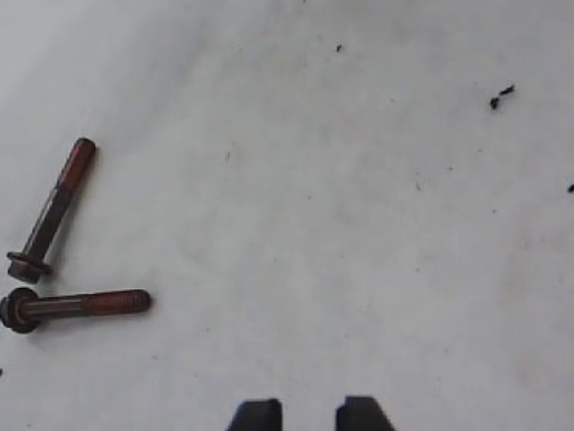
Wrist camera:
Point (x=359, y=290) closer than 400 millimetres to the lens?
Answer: Yep.
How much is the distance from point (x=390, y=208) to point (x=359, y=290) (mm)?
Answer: Straight line: 31 millimetres.
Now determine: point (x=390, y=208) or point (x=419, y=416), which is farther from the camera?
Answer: My answer is point (x=390, y=208).
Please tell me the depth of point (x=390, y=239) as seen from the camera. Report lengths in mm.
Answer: 260 millimetres from the camera.
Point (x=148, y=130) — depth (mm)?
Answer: Its depth is about 352 millimetres.
